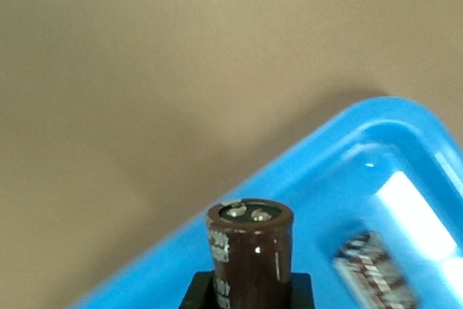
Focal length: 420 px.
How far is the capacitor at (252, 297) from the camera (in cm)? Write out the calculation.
Real span: about 2.4 cm
Opposite edges: (216, 297), (290, 297)
Apparent span = 290 - 216 = 74 px
Distance = focal length * real span / apparent span = 420 * 2.4 / 74 = 13.6 cm
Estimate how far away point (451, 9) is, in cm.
23.8
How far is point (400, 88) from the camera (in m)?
0.242
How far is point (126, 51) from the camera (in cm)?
24.2
